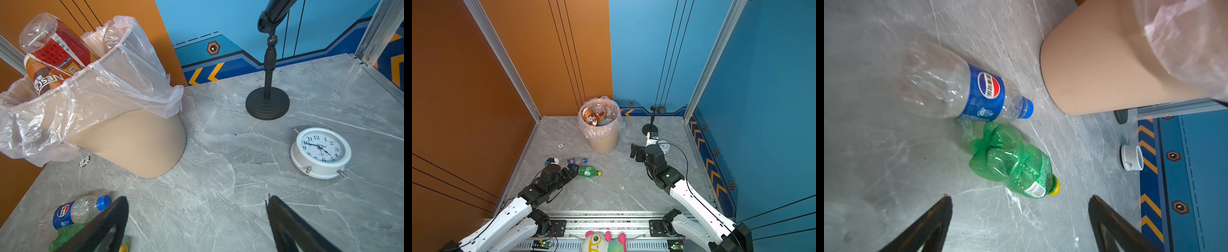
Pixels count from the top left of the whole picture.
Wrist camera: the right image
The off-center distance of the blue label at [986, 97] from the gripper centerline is 0.033 m left.
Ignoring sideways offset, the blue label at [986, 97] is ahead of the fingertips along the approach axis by 0.077 m.
